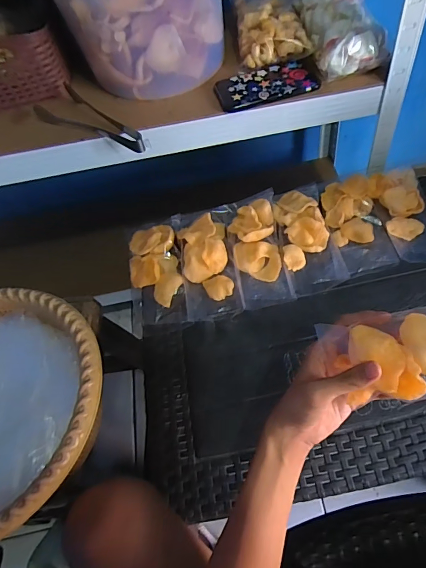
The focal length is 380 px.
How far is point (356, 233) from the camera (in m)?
0.584
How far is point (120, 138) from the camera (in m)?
0.518
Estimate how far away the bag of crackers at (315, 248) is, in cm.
58.9
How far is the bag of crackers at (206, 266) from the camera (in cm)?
58.7
